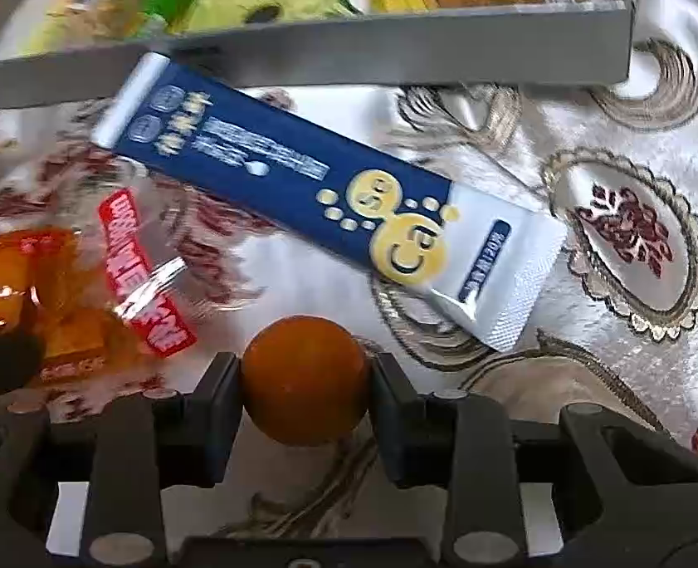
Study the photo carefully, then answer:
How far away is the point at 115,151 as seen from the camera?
9.01 inches

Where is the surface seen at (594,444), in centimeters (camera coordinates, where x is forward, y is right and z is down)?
(8.1, 3.5, 2.3)

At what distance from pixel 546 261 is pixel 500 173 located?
37mm

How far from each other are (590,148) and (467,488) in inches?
7.29

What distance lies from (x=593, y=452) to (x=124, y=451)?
0.209ft

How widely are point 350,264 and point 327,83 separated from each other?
82 millimetres

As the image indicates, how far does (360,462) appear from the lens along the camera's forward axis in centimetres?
17.1

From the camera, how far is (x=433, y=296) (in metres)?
0.189

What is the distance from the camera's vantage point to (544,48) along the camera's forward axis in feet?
0.653

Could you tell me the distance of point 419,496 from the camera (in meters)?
0.164

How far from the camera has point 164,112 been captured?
0.750 feet

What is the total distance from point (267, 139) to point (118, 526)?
0.171 m

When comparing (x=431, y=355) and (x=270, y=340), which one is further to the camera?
(x=431, y=355)

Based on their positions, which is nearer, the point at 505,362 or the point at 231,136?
the point at 505,362

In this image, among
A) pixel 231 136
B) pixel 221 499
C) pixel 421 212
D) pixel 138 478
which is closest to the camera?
pixel 138 478

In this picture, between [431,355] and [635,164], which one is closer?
[431,355]

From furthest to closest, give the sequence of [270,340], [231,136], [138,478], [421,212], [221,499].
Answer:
[231,136] > [421,212] > [221,499] > [270,340] > [138,478]

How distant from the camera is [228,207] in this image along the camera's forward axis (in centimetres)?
21.9

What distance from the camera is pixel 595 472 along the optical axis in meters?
0.074

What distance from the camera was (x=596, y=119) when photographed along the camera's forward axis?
22.8 cm

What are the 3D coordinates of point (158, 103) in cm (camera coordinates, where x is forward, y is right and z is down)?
(23.0, -7.5, -7.1)

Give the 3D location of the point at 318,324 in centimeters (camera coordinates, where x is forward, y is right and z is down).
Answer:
(13.9, -0.7, 0.9)

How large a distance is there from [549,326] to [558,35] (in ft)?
0.320
